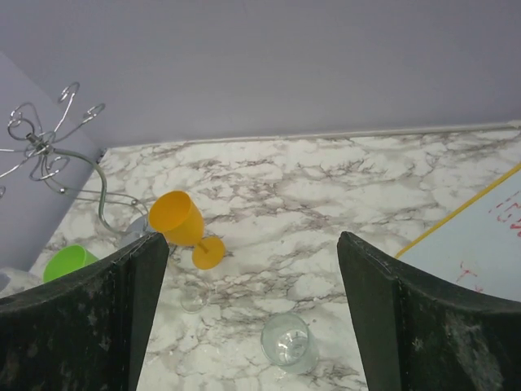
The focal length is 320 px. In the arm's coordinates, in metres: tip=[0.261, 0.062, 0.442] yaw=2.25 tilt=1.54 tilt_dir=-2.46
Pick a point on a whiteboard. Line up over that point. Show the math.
Whiteboard: at (470, 250)
Going straight down, the gripper lands at: (341, 383)
Error right in the picture ≈ 0.197 m
Error up in the picture ≈ 0.120 m
Picture right, in the arm's axes = (cos(yaw), sin(yaw)) = (cos(2.25), sin(2.25)) = (-0.628, 0.778)
Picture up, in the arm's axes = (-sin(yaw), cos(yaw)) = (-0.778, -0.628)
Move = error right × picture right + error up × picture up = 0.197 × (-0.628, 0.778) + 0.120 × (-0.778, -0.628) = (-0.217, 0.078) m
New position = tip + move = (0.261, 0.062) + (-0.217, 0.078) = (0.044, 0.140) m
Distance to move = √((-0.217)² + 0.078²) = 0.231 m
Lined up before moving (within 0.02 m)? 0.231 ≥ 0.02, so no
